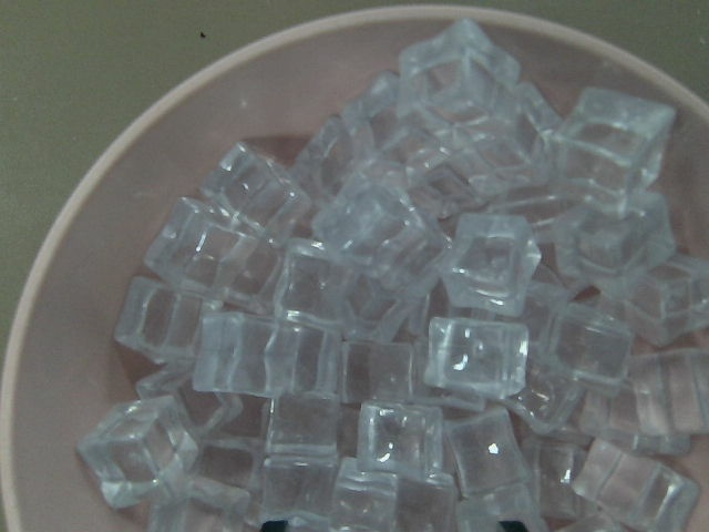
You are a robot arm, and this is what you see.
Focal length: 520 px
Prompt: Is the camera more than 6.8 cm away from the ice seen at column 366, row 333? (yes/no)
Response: yes

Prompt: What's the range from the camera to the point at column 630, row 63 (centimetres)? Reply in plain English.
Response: The point at column 630, row 63 appears at a camera distance of 11.6 cm.

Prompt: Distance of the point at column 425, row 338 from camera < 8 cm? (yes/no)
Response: no

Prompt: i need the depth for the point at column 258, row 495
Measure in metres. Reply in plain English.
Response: The distance from the camera to the point at column 258, row 495 is 0.164 m.

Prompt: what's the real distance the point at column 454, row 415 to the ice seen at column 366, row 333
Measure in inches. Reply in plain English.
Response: The segment joining the point at column 454, row 415 and the ice seen at column 366, row 333 has a length of 1.5 in.

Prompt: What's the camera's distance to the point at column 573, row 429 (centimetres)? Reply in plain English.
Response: The point at column 573, row 429 is at a depth of 15.6 cm.

